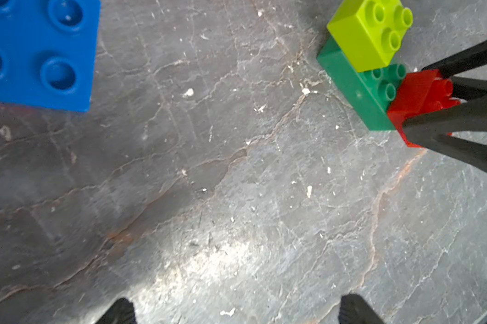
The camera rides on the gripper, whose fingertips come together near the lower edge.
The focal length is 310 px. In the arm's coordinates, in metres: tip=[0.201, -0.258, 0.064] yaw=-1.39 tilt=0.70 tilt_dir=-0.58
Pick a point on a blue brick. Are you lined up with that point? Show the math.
Blue brick: at (22, 36)
Spot straight below the gripper: (176, 261)
Error right in the image ≈ -0.056 m
Error up in the image ≈ 0.076 m
Image right, in the arm's axes = (cos(yaw), sin(yaw)) = (cos(-1.39), sin(-1.39)) = (0.180, -0.984)
Image up, in the arm's axes = (-sin(yaw), cos(yaw)) = (0.984, 0.180)
Move = error right × image right + error up × image up = -0.056 × (0.180, -0.984) + 0.076 × (0.984, 0.180) = (0.065, 0.069) m
New position = tip + move = (0.201, -0.258) + (0.065, 0.069) = (0.266, -0.189) m
Distance to move = √(0.065² + 0.069²) = 0.095 m
Lined up (within 0.02 m)? 0.095 ≥ 0.02, so no
